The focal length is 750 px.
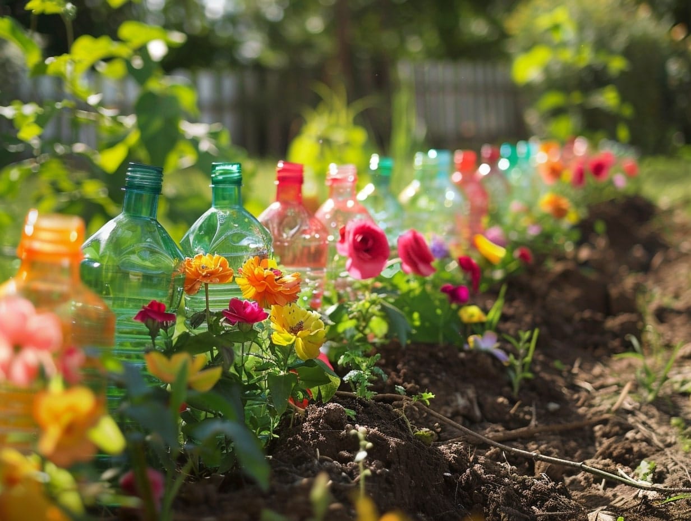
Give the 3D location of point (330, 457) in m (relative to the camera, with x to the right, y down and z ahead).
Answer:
(-0.03, 0.35, 1.33)

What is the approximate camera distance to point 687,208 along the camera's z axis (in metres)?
5.20

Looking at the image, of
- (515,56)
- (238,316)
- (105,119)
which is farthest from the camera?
(515,56)

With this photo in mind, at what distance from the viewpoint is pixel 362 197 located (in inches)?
98.3

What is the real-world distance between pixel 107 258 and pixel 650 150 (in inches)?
299

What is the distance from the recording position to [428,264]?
6.42 feet

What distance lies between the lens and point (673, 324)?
3.05 m

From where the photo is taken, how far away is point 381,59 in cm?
1390

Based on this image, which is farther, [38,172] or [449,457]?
[38,172]

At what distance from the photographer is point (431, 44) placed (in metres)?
19.6

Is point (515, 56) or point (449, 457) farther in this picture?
point (515, 56)

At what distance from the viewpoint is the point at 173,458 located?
112 cm

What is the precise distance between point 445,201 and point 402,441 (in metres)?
1.90

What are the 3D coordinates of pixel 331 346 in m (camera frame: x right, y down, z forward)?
(-0.03, 0.20, 1.77)

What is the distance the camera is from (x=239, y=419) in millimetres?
1176

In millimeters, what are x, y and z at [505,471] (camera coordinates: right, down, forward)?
(346, 455, 1616)

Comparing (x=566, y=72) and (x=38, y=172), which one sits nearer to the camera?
(x=38, y=172)

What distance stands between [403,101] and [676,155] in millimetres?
4856

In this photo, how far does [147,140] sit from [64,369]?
180cm

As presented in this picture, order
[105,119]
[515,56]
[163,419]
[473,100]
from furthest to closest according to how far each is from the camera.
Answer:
[473,100]
[515,56]
[105,119]
[163,419]

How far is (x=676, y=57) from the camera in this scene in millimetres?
7699

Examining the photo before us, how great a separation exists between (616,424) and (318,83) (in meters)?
11.6

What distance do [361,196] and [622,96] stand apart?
603 centimetres
